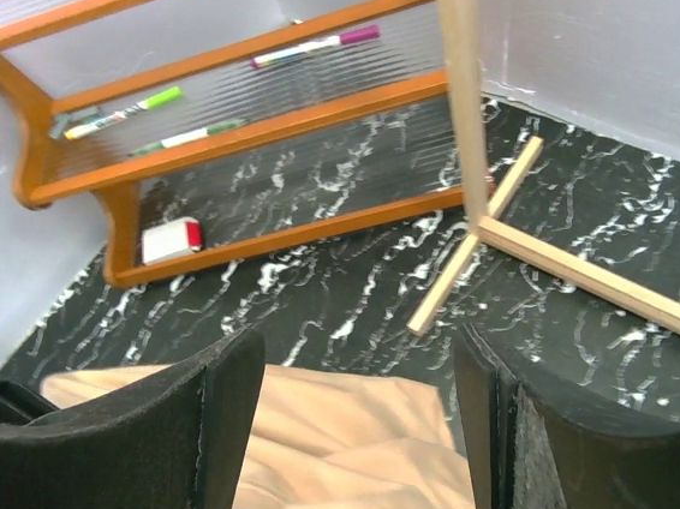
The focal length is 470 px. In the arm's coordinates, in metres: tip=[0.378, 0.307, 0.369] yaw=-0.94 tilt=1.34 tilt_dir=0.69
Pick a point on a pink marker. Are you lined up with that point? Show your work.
Pink marker: at (369, 33)
Spot straight below the gripper: (455, 446)
Error right in the picture ~ -0.045 m
Error up in the picture ~ 0.384 m
Picture right, in the arm's axes = (cos(yaw), sin(yaw)) = (cos(-0.94), sin(-0.94)) = (0.590, -0.808)
Picture up, in the arm's axes = (-sin(yaw), cos(yaw)) = (0.808, 0.590)
Move = error right * picture right + error up * picture up = -0.045 * (0.590, -0.808) + 0.384 * (0.808, 0.590) = (0.284, 0.263) m
Target = tip + move = (0.378, 0.307) + (0.284, 0.263) = (0.662, 0.570) m
Length of the move = sqrt(0.284**2 + 0.263**2) = 0.387 m
Lined up (within 0.02 m)? 0.387 >= 0.02, so no
